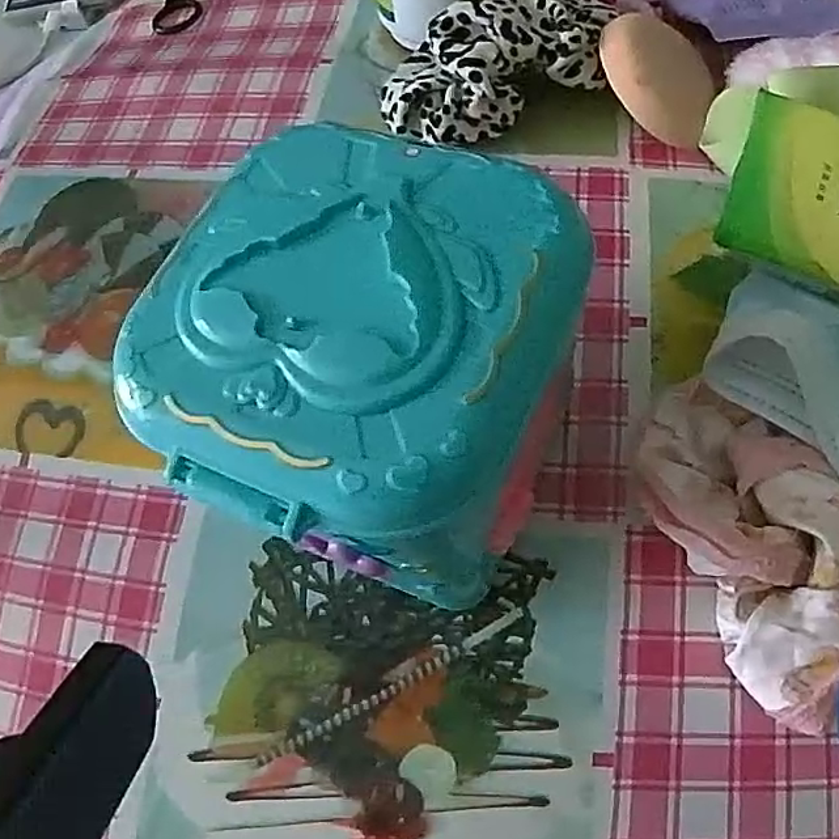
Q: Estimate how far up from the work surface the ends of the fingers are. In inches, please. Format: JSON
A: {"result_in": 2.4}
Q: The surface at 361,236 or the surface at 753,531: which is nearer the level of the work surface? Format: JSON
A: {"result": "surface at 753,531"}
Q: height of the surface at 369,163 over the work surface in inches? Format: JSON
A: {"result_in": 3.2}
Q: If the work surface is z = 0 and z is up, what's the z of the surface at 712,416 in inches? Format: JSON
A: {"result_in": 0.6}
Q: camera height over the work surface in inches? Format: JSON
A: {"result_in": 7.6}
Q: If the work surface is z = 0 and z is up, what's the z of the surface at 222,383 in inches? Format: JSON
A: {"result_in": 3.2}
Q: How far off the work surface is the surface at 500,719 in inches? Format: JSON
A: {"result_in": 0.0}
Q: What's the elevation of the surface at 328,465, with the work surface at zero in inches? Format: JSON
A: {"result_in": 3.1}
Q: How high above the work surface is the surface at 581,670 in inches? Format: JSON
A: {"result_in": 0.0}
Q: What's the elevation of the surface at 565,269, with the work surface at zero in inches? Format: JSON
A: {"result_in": 3.0}
